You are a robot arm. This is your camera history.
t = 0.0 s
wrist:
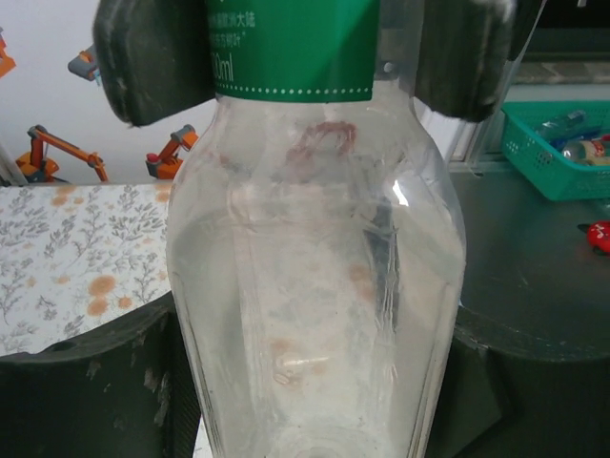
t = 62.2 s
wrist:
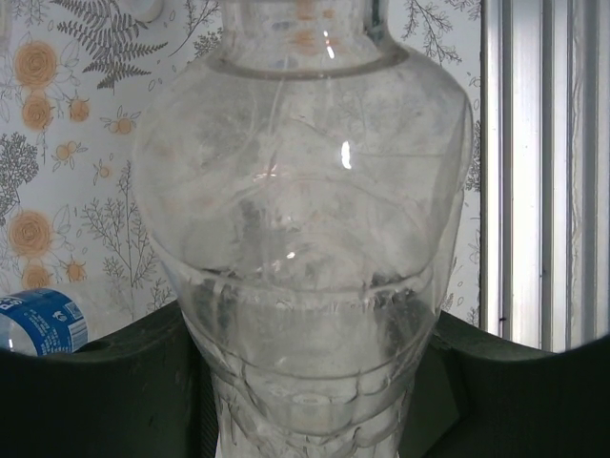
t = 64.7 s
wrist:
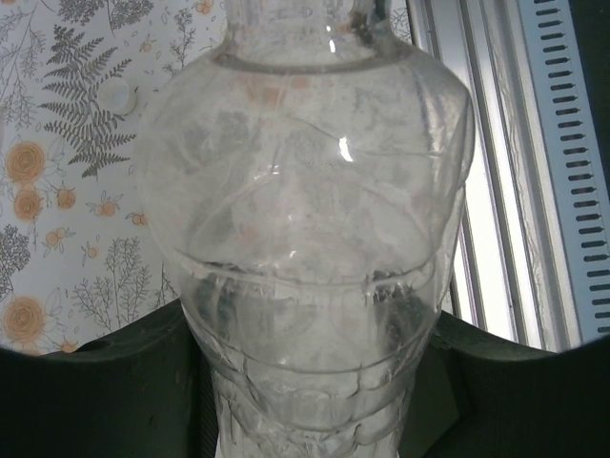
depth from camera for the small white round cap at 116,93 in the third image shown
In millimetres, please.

Roughly 348 mm.

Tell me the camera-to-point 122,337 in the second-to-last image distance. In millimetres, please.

82 mm or so.

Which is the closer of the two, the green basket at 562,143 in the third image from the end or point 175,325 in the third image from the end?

It looks like point 175,325 in the third image from the end is nearer.

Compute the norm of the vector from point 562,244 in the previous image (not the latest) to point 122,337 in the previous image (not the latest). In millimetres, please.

It comes to 311 mm.

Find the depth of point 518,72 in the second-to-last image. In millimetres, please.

About 282 mm.

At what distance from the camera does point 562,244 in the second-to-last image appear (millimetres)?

Depth: 281 mm.

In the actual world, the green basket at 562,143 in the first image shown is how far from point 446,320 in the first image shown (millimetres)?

It comes to 928 mm.

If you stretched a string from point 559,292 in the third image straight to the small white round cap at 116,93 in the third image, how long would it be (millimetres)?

I get 423 mm.

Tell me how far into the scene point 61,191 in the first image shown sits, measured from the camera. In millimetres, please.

743 mm.

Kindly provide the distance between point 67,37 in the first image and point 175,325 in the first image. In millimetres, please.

My estimate is 740 mm.

